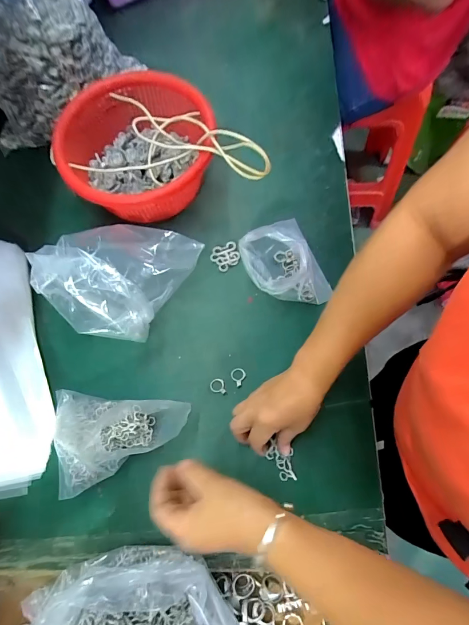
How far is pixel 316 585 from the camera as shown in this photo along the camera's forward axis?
0.194m

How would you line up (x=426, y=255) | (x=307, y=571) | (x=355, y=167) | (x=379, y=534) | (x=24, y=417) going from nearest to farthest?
1. (x=307, y=571)
2. (x=426, y=255)
3. (x=379, y=534)
4. (x=24, y=417)
5. (x=355, y=167)

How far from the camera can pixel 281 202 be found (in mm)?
569

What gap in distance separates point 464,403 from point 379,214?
1226mm

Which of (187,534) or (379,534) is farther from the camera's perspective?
(379,534)

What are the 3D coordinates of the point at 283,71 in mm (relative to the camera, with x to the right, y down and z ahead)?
(88, -391, 679)

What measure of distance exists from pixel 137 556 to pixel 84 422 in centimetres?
17.7

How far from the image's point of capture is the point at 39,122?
61.4cm

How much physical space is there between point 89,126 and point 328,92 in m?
0.392

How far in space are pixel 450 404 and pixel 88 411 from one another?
1.330 feet

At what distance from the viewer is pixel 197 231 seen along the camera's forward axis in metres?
0.545

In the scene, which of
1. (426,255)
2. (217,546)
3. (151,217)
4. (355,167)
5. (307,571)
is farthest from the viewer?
(355,167)

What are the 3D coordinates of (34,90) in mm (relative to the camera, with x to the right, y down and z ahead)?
(-298, -310, 586)

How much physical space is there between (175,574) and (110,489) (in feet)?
0.526

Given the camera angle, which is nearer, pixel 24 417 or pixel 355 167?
pixel 24 417

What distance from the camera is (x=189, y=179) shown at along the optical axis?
1.609 ft

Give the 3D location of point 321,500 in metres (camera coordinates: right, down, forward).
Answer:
(0.112, 0.244, 0.370)

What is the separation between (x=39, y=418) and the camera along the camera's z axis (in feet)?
1.394

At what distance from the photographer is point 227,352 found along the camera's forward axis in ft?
1.517

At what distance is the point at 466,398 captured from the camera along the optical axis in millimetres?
209

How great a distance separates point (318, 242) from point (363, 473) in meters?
0.347

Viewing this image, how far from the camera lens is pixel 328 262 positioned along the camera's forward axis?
20.36 inches

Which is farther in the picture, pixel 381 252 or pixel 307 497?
pixel 307 497
